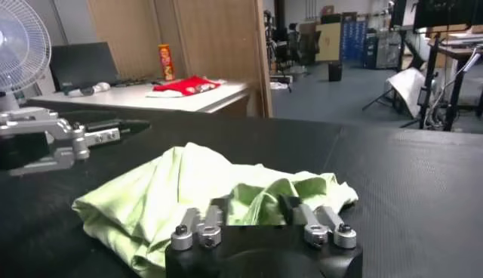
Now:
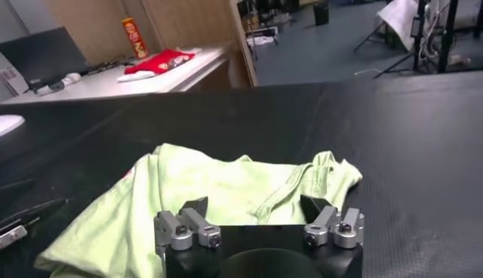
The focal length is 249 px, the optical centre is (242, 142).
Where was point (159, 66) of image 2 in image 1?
[187, 88]
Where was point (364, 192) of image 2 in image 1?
[376, 211]
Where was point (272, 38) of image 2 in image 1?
[287, 86]
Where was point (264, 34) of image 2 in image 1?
[279, 80]
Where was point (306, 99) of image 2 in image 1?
[325, 134]
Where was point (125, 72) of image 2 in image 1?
[154, 89]
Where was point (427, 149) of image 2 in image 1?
[433, 187]
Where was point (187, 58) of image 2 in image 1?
[213, 86]
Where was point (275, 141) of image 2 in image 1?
[296, 163]
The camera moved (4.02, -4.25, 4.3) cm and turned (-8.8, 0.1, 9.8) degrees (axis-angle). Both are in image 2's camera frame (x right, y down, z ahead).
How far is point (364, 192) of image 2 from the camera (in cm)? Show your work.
Match in image 1: (376, 211)
Lens distortion: small
Corrected for the turn = (376, 211) rotated by (8.8, -0.1, -9.8) degrees = (379, 148)
Disparity in y = 148 - 192 = -44 px
Pixels from centre = 148 - 142 = 6 px
Depth = (focal length × move down - pixels from centre × move ahead) / disparity = (249 × (-4.25) - 6 × 4.3) / (-44) = (-1058.25 - 25.8) / (-44) = -1084.05 / (-44) = 24.6 cm
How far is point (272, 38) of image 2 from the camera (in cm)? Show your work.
Match in image 1: (287, 86)
Lens distortion: small
Corrected for the turn = (287, 86) rotated by (8.8, -0.1, -9.8) degrees = (275, 37)
Disparity in x = 275 - 272 = 3 px, too small to triangulate
Estimated depth ≈ 441.4 cm
